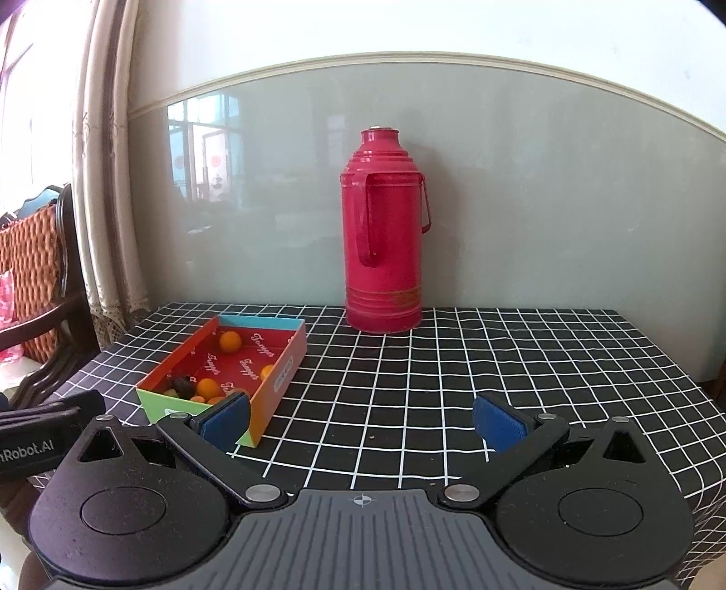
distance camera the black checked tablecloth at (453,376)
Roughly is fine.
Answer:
It's about 47 centimetres away.
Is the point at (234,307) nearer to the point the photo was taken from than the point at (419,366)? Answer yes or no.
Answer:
no
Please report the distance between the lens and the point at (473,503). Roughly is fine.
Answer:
Somewhere near 5 centimetres.
